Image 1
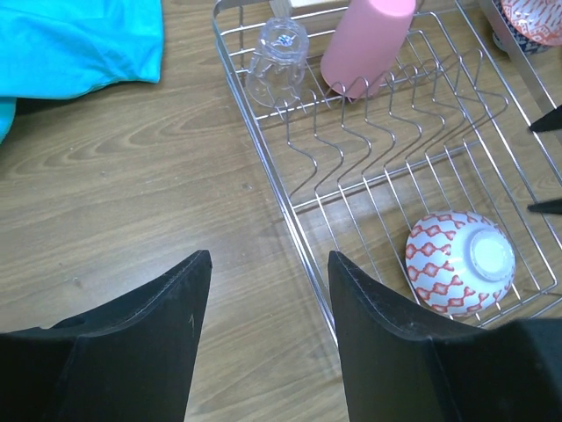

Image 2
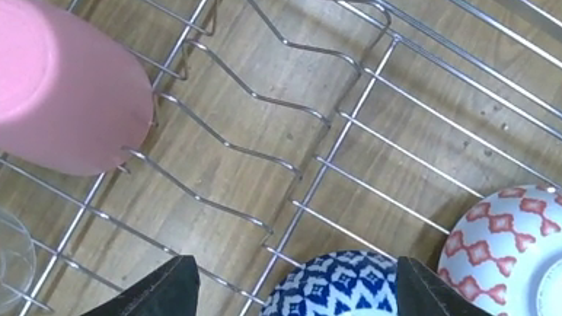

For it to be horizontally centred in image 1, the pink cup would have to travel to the left.
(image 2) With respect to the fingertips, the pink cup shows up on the left side of the frame.
